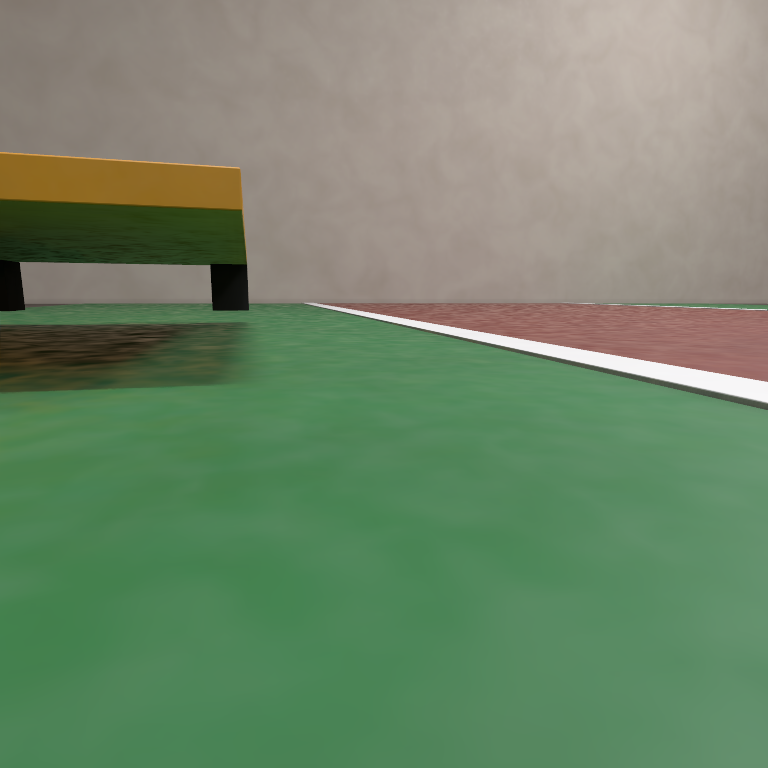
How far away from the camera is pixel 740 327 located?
4.889 ft

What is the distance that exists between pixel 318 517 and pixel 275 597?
0.060m

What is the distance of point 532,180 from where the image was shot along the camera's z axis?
4.936m

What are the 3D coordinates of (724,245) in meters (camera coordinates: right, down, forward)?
(3.783, -1.539, 5.636)

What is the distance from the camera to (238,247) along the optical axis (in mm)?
891

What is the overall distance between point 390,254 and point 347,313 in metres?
2.574

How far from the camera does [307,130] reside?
4345 mm

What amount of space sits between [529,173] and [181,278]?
11.109ft

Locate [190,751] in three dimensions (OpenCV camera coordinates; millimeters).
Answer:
(-42, 79, 109)

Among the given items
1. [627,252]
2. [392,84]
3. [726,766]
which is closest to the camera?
[726,766]

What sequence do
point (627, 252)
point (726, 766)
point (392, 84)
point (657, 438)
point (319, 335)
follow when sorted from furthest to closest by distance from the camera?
point (627, 252)
point (392, 84)
point (319, 335)
point (657, 438)
point (726, 766)

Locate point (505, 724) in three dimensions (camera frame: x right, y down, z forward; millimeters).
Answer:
(28, 78, 117)

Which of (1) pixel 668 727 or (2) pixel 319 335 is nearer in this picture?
(1) pixel 668 727

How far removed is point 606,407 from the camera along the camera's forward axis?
443 mm

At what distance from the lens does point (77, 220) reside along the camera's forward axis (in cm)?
56.0

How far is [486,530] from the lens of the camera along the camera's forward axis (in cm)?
21.2

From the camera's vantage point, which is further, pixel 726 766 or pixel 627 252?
pixel 627 252

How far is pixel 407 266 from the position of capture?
4.771 m

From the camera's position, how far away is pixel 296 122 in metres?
4.312

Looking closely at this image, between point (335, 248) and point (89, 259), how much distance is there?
136.03 inches

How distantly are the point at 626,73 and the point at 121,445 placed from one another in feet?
20.183

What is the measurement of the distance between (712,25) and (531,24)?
204.5 centimetres

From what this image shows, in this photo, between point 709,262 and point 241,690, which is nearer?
point 241,690
